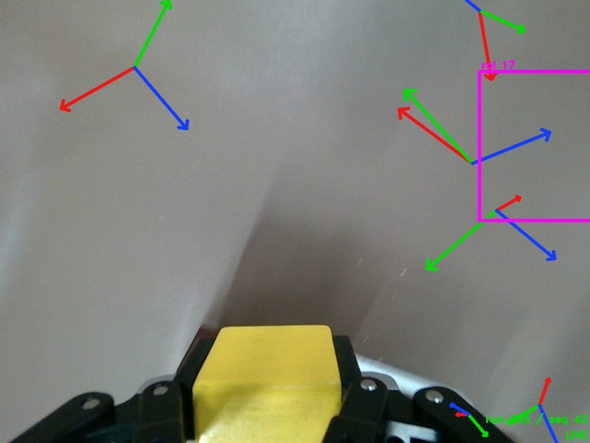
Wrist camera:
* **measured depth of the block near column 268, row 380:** 4.3 in
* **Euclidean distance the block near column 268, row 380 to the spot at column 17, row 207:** 16.8 in
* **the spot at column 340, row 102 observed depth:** 15.3 in
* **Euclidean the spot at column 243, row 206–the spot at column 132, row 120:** 6.0 in
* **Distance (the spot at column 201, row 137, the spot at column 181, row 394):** 12.8 in
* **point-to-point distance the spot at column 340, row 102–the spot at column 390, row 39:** 3.3 in
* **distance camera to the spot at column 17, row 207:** 15.7 in
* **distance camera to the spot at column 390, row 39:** 14.8 in
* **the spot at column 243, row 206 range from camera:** 16.0 in
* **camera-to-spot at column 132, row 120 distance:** 15.2 in
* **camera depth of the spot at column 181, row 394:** 4.4 in
